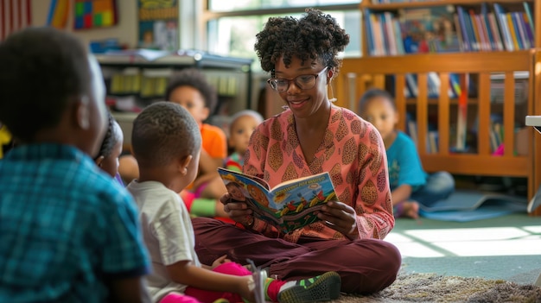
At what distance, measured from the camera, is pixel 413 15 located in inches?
159

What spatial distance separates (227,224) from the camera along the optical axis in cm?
200

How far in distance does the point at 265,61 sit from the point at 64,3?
3.97 m

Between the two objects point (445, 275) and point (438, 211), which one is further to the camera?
point (438, 211)

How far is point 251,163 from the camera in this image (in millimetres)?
2037

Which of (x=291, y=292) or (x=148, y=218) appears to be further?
(x=291, y=292)

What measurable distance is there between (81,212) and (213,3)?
433 cm

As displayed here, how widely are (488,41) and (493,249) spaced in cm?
164

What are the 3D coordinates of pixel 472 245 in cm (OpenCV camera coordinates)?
(74, 34, 256)

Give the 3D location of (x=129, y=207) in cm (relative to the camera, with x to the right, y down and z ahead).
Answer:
(-19, 7, 93)

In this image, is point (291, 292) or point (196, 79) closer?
point (291, 292)

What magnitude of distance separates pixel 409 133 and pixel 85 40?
8.93 ft

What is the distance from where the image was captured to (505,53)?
11.5 ft

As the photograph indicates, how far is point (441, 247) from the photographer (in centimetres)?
254

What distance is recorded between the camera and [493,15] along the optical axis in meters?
3.73

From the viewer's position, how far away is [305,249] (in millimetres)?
1861

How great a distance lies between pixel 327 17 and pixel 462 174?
2.45m

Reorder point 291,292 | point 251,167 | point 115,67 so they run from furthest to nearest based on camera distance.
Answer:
point 115,67, point 251,167, point 291,292

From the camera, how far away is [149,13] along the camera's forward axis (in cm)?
507

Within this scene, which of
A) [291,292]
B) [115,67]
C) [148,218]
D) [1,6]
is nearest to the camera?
[148,218]

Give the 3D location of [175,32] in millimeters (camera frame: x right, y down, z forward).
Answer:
(-681, -850, 4996)

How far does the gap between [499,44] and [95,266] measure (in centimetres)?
324

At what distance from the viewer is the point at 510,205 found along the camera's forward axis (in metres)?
3.48
